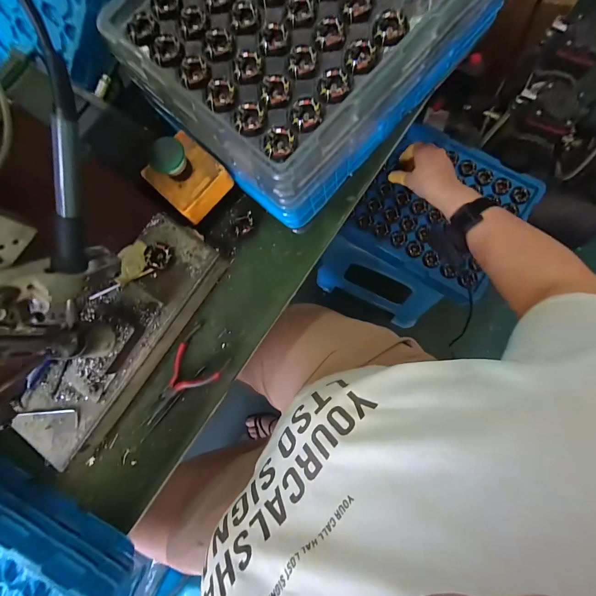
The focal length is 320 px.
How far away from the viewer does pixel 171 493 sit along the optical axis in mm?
526

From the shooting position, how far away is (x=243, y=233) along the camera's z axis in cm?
39.9

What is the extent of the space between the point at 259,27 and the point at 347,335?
0.424 metres

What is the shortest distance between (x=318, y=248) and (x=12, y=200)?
0.288m

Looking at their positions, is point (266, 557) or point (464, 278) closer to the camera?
point (266, 557)

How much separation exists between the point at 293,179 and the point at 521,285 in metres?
0.288

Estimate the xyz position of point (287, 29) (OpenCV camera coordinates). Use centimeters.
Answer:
(-1.1, -26.3, 31.0)

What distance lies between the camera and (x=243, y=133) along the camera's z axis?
0.301m

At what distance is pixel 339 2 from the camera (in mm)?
307

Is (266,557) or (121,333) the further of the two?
(121,333)

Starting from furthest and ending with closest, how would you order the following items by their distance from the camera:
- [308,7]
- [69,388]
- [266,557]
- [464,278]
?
[464,278], [69,388], [308,7], [266,557]

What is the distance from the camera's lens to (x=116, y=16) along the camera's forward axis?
317 millimetres

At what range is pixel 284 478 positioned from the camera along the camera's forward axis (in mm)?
281

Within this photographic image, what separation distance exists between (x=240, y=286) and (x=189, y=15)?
28.7cm

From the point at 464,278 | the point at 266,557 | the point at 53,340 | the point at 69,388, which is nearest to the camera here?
the point at 266,557

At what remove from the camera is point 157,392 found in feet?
1.259

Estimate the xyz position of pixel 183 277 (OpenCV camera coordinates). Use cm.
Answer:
(-13.0, -2.4, 36.0)

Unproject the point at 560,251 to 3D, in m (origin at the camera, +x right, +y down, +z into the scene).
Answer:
(0.289, -0.051, 0.347)

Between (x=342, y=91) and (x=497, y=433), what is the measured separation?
30.3 centimetres

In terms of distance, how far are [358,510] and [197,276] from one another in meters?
0.271

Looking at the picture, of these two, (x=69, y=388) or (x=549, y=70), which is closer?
(x=69, y=388)

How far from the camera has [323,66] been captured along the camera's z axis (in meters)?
0.303

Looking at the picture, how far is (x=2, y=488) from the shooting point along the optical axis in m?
0.375
